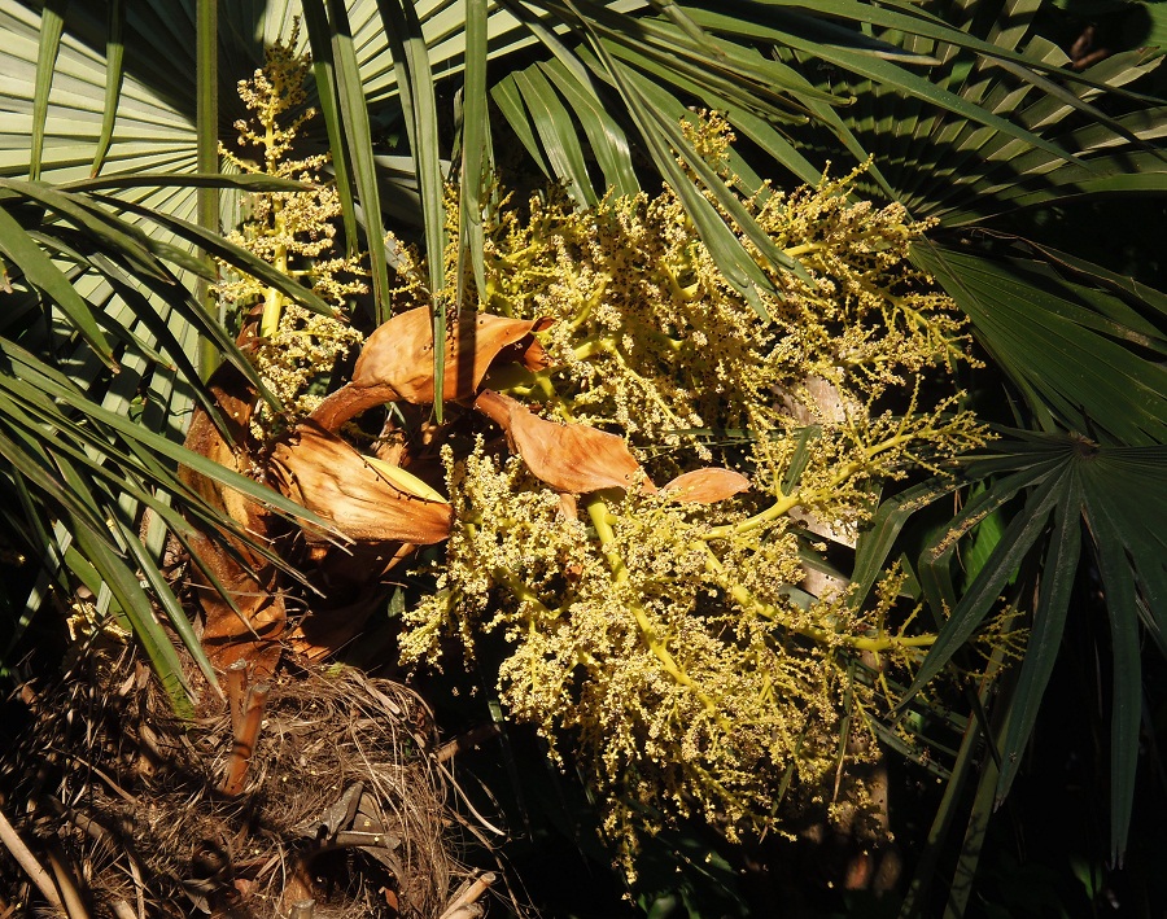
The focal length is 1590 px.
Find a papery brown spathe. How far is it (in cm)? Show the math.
Position in the image: (353, 491)
Edge pixels: (274, 450), (442, 539)
Size in the image = sqrt((442 - 274)**2 + (539 - 450)**2) = 190 px
True size ~ 16.3 cm
Depth = focal length * true size / size in the image = 1590 * 16.3 / 190 = 136.4 cm
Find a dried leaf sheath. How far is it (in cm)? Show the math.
Position in the image: (221, 559)
Edge pixels: (218, 370), (259, 675)
Size in the image = sqrt((259 - 218)**2 + (675 - 370)**2) = 308 px
True size ~ 27.3 cm
Depth = focal length * true size / size in the image = 1590 * 27.3 / 308 = 140.9 cm
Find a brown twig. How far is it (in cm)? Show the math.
Position in the image: (245, 742)
Edge pixels: (230, 793), (262, 683)
Size in the image = sqrt((262 - 230)**2 + (793 - 683)**2) = 115 px
True size ~ 10.3 cm
Depth = focal length * true size / size in the image = 1590 * 10.3 / 115 = 142.4 cm
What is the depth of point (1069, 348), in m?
1.525
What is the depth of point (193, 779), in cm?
142.6
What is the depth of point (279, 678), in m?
1.477
